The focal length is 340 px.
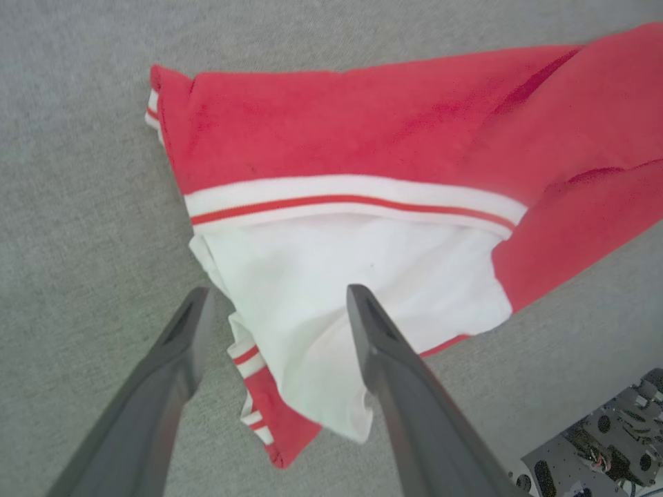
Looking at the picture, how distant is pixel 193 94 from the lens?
15.2cm

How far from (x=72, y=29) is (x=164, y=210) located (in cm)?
10.0

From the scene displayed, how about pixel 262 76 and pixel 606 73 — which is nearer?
pixel 262 76

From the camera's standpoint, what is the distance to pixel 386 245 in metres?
0.173

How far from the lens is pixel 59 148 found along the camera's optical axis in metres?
0.140

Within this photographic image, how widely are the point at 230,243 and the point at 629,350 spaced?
0.945 ft

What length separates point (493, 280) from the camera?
0.192 m

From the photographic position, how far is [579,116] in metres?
0.222

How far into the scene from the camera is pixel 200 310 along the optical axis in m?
0.089

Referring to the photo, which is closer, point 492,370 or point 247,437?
point 247,437

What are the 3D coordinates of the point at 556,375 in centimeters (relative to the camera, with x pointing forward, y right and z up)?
(23.0, 14.4, -8.3)

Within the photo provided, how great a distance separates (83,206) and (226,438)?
0.130 metres

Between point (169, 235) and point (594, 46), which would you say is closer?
point (169, 235)

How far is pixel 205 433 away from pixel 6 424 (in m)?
0.088

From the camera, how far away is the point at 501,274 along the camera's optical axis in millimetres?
200

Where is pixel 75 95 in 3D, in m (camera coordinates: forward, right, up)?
(0.145, -0.120, 0.073)

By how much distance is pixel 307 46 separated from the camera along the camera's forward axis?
0.183 metres
